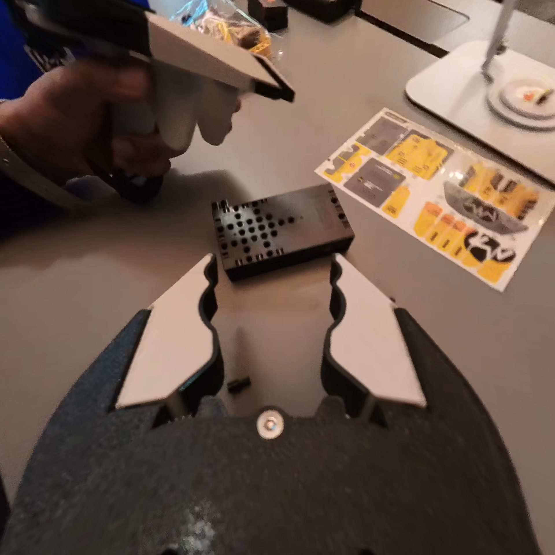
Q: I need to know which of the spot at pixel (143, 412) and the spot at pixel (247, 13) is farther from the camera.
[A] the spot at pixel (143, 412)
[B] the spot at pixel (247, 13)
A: B
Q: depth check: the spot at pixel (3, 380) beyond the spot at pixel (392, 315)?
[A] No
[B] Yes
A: B
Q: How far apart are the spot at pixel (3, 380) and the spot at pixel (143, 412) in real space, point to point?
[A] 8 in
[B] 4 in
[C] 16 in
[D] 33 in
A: A
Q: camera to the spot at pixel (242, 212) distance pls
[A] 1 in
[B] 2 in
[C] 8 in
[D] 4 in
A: C
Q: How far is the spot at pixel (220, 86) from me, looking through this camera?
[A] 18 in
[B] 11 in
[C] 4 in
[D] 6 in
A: D
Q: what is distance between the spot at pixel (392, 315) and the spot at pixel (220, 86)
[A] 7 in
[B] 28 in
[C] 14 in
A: A
